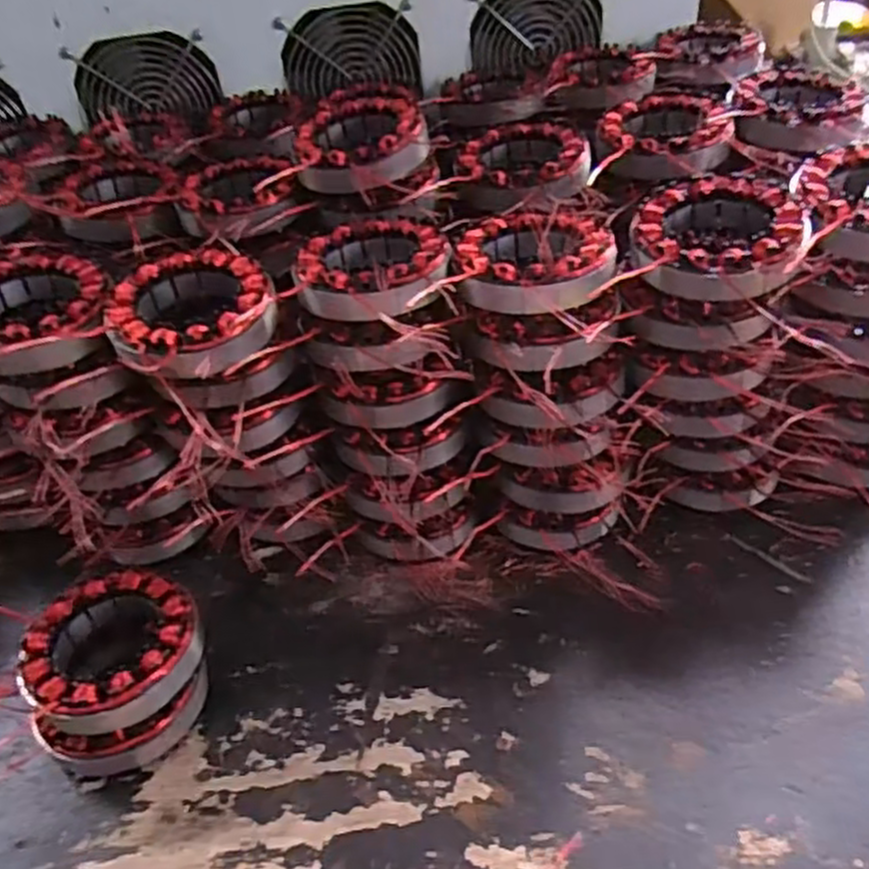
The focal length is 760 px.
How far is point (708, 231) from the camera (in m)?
0.393
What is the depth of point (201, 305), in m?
0.397
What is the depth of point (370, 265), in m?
0.411
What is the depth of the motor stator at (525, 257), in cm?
41.7
